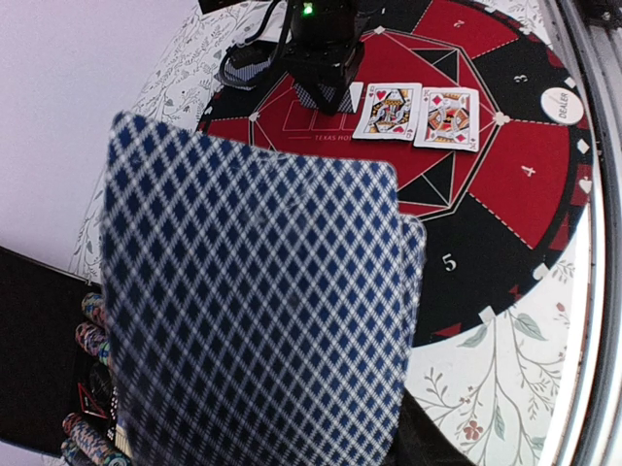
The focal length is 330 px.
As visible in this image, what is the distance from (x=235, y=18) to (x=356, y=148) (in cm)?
42.0

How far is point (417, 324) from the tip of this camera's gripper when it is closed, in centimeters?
18.4

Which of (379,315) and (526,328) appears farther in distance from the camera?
(526,328)

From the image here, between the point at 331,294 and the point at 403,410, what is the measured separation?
0.128ft

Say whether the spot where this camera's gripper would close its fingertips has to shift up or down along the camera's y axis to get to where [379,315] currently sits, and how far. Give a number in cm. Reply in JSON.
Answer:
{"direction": "up", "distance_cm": 3.4}

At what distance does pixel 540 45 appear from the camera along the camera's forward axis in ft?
0.914

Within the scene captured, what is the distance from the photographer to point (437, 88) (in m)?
0.312

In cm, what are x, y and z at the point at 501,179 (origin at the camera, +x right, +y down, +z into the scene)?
(17.3, -4.4, 26.0)

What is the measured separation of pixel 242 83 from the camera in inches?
16.62

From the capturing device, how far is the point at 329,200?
6.4cm

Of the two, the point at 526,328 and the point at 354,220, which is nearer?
the point at 354,220

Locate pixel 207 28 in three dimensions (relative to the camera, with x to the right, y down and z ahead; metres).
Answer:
(-0.204, -0.405, 0.566)

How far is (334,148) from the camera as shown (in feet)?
1.113

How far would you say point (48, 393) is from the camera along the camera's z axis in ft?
1.108

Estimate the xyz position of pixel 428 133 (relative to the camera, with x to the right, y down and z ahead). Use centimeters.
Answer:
(11.7, -9.3, 30.0)

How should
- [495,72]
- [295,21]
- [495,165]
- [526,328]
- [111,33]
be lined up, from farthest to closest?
[111,33] > [495,72] > [495,165] > [295,21] > [526,328]

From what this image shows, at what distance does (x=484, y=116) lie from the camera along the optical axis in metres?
0.283

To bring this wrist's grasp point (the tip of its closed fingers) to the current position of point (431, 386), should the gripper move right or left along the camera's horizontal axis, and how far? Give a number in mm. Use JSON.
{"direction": "right", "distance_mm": 98}

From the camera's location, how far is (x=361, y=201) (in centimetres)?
6.7

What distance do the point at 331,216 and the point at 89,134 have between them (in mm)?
626

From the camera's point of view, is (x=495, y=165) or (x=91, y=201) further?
(x=91, y=201)

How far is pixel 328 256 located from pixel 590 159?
314mm

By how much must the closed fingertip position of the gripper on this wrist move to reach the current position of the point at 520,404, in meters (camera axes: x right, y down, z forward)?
(0.166, 0.086, 0.104)

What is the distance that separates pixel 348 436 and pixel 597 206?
29.8cm

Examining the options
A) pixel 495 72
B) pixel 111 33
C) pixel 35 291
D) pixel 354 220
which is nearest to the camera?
pixel 354 220

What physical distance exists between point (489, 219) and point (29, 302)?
563 mm

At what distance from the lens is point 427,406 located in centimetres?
22.8
